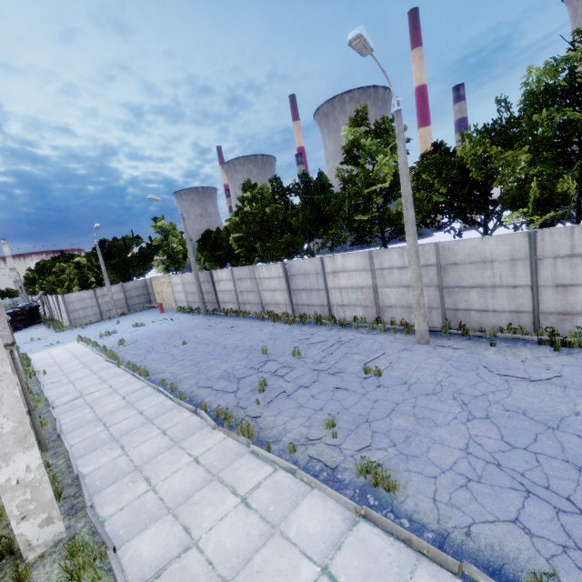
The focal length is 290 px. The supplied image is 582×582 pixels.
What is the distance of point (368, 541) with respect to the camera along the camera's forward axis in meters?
4.47

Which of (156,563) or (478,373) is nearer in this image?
(156,563)

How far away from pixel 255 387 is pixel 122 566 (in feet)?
18.5

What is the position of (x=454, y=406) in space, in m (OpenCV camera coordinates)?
(4.08, 2.90, 7.28)

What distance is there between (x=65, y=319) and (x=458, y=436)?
3919 centimetres

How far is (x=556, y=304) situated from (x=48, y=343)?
34107 millimetres

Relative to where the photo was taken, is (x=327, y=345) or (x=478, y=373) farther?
(x=327, y=345)

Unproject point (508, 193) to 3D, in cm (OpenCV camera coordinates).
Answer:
(922, -414, 1231)

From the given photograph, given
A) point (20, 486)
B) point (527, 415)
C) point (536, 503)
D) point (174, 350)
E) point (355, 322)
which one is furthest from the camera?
point (174, 350)

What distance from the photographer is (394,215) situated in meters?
16.9

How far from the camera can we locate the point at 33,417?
832 cm

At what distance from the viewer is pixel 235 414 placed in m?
8.70

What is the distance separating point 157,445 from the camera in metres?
7.88

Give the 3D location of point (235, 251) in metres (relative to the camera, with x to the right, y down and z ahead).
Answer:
(-4.79, -3.44, 25.33)

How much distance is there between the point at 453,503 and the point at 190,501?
485 centimetres

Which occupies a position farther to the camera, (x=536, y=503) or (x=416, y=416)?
(x=416, y=416)

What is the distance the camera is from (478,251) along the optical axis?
35.5ft

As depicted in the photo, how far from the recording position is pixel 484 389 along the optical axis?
777cm

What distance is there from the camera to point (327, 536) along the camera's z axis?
463 cm

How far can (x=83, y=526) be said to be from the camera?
566 centimetres

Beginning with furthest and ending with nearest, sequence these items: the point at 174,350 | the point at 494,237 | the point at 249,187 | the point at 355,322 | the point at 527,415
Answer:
the point at 249,187, the point at 174,350, the point at 355,322, the point at 494,237, the point at 527,415

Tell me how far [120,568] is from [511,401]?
8653mm

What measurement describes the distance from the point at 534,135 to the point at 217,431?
57.0 feet
